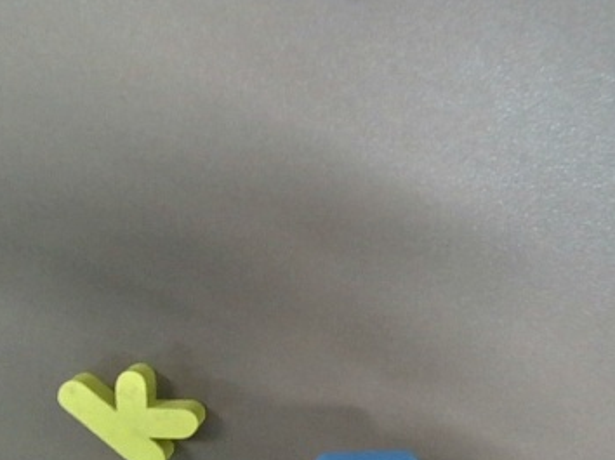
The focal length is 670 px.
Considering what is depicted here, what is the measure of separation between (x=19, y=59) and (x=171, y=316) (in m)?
0.07

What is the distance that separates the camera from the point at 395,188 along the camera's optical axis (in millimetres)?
173

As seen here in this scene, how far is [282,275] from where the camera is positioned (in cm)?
17.9

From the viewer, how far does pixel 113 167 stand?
0.18 metres

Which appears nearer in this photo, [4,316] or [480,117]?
[480,117]

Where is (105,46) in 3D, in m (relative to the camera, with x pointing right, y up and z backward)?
(-0.049, 0.046, -0.180)

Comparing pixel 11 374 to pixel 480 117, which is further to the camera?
pixel 11 374

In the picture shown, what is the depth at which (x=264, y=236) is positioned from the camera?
17.8cm

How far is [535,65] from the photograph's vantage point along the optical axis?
16.6cm

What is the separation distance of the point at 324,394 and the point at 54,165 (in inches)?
3.59

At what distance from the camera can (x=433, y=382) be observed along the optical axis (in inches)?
6.90

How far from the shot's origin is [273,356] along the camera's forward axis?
0.18 m

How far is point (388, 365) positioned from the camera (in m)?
0.18

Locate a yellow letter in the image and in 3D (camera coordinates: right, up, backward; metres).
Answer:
[132,414], at (-0.044, -0.048, -0.179)

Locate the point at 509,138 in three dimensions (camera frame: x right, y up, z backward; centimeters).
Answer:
(5.2, 2.4, -16.8)

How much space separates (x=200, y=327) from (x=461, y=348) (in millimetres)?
69

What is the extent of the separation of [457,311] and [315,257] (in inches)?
1.57

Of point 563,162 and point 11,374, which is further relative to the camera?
point 11,374
